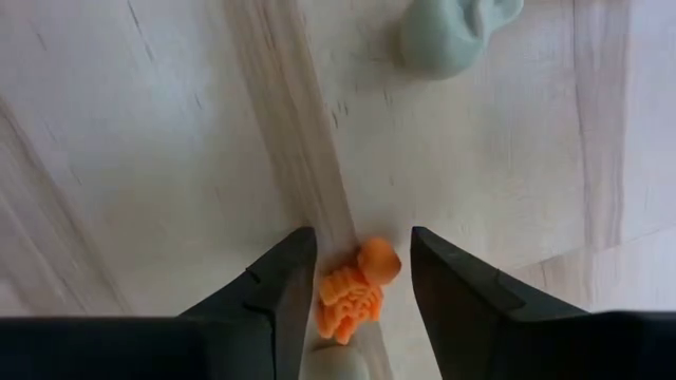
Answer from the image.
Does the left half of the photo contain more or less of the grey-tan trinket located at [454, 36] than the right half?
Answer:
less
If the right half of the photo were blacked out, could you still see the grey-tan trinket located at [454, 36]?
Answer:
no
